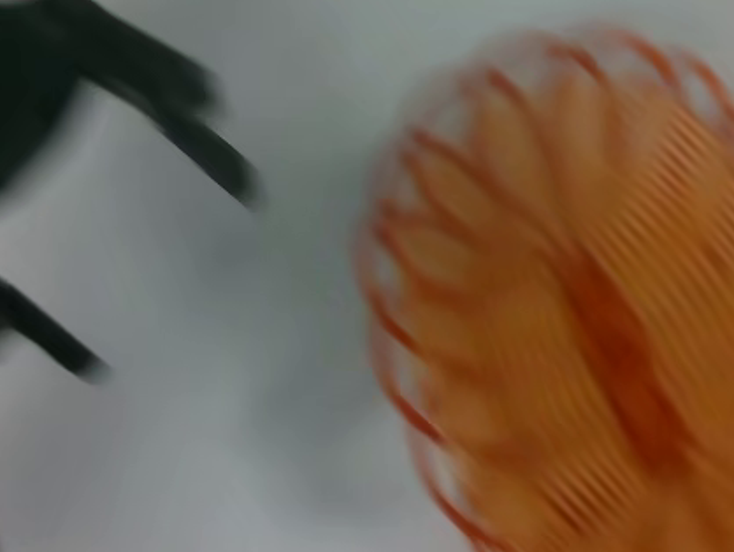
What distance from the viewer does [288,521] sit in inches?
13.05

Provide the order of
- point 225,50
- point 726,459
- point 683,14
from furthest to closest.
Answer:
point 225,50
point 683,14
point 726,459

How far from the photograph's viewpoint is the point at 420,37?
38.9 cm

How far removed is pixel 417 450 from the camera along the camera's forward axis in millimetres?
322

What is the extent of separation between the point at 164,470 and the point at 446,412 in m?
0.114

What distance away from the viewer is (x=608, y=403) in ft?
0.948

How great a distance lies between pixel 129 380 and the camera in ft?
1.245

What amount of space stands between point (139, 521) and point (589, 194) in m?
0.179

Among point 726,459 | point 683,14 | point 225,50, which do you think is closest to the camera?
point 726,459

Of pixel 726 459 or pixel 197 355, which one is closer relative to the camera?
pixel 726 459

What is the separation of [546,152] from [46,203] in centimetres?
21.5

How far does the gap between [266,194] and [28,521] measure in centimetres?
13.8

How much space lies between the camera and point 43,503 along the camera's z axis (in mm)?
373

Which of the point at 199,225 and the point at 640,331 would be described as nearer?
the point at 640,331

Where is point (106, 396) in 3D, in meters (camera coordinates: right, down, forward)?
(-0.091, 0.042, 0.380)

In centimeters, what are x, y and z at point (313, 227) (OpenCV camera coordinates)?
(-1.9, -1.7, 37.3)

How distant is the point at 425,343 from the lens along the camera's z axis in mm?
302

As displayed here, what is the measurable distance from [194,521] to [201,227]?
0.354ft

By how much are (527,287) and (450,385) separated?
0.039 metres

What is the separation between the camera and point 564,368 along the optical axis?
0.297 metres

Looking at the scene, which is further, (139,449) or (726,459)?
(139,449)

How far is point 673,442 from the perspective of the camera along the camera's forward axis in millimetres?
278

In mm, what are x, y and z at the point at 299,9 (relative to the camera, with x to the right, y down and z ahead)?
(-26, -103, 418)
